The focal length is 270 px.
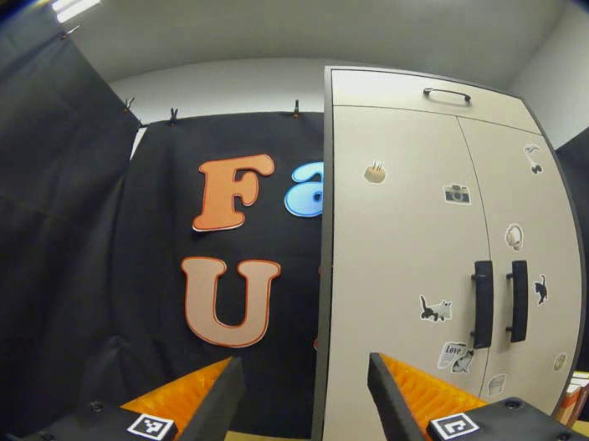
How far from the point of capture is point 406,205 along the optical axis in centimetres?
39.5

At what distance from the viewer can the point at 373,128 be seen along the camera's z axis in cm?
46.2

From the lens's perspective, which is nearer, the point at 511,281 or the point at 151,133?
the point at 511,281

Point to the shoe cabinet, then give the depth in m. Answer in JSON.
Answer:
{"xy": [437, 268], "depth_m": 0.352}

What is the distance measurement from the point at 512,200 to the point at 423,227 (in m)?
0.207

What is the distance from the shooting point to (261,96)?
73.81 inches

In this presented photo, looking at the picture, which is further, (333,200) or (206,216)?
(206,216)

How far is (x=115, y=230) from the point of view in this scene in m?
0.779

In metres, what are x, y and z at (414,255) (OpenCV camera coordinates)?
(0.178, 0.058, 0.364)

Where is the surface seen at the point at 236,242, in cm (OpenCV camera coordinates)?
(-18.5, 7.9, 83.2)

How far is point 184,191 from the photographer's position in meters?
0.909

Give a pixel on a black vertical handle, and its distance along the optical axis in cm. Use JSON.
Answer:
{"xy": [482, 303], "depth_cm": 29.1}

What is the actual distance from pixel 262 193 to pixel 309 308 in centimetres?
44.8

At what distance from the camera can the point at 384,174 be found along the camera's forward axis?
420 millimetres

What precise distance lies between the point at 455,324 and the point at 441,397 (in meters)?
0.314

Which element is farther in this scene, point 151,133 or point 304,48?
point 304,48

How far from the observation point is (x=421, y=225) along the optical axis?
37.9cm

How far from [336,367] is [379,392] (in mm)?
262

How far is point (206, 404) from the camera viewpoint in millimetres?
84

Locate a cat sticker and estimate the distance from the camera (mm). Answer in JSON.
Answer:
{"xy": [434, 309], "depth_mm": 332}
